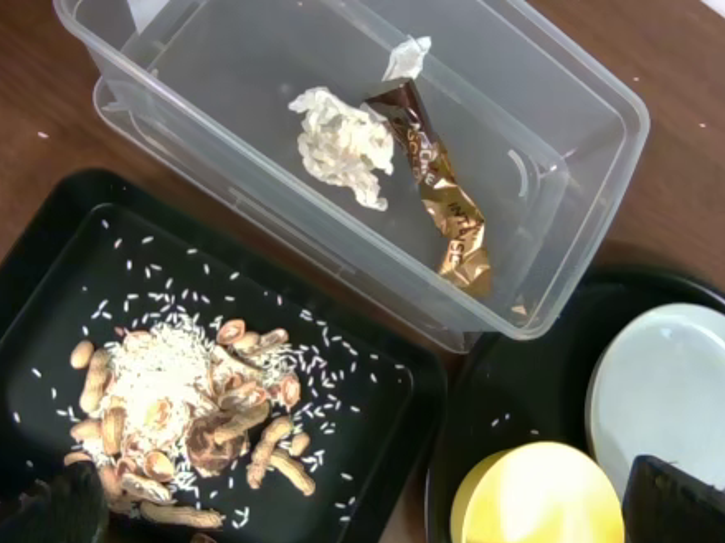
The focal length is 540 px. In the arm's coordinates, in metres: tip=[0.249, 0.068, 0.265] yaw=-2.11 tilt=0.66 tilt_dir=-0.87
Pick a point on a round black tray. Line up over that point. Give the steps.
Round black tray: pixel (517, 398)
Where the gripper would land: (265, 412)
Offset right in the picture: about 0.188 m
Offset up in the picture: about 0.010 m
Picture right, in the arm's axes = (cos(yaw), sin(yaw)) = (cos(-2.11), sin(-2.11)) = (-0.513, -0.858)
Picture up, in the arm's axes = (-sin(yaw), cos(yaw)) = (0.858, -0.513)
Move = offset right * picture right + offset up * picture up = 0.188 * (-0.513, -0.858) + 0.010 * (0.858, -0.513) = (-0.088, -0.166) m
Goal = tip + move = (0.249, 0.068) + (-0.088, -0.166) = (0.161, -0.098) m
Length of the move = sqrt((-0.088)^2 + (-0.166)^2) = 0.188 m
Already lined up (within 0.02 m)? 0.188 >= 0.02, so no
